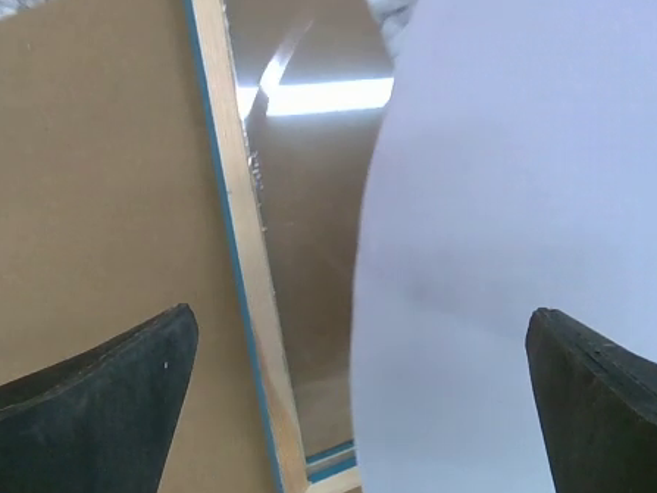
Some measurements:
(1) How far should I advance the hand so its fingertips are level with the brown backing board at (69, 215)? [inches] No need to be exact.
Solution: 5 inches.
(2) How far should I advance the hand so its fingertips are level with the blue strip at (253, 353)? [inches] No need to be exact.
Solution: 4 inches.
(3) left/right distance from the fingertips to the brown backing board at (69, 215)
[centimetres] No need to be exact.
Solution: Left: 15 centimetres.
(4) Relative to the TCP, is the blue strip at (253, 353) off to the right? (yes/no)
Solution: No.
